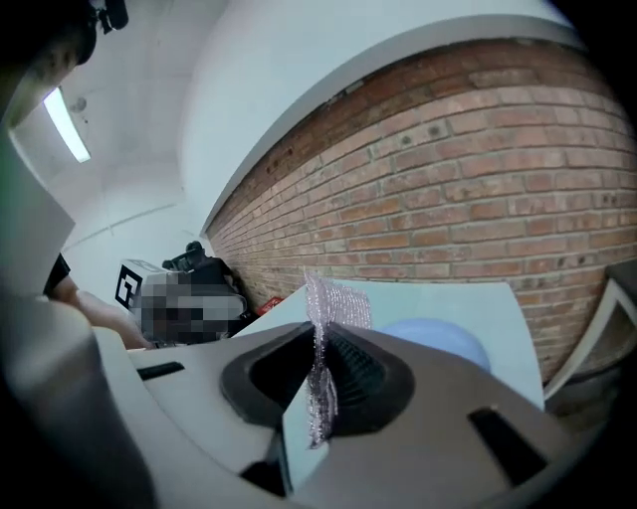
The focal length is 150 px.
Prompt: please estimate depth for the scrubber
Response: about 118mm

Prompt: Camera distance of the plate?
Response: about 239mm

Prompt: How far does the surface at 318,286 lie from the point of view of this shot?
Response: about 121mm

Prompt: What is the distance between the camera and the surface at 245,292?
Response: about 1797mm

